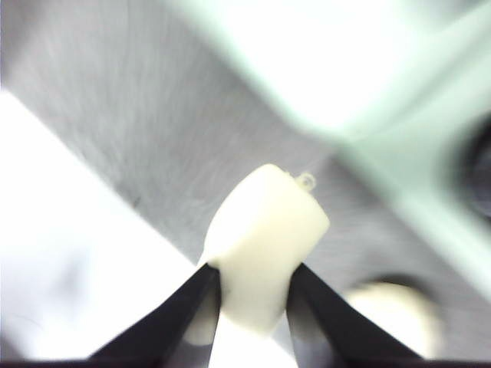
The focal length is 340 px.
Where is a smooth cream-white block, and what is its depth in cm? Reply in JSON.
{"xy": [270, 222], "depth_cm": 10.4}
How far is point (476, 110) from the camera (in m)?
0.13
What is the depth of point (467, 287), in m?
0.21
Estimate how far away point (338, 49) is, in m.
0.18
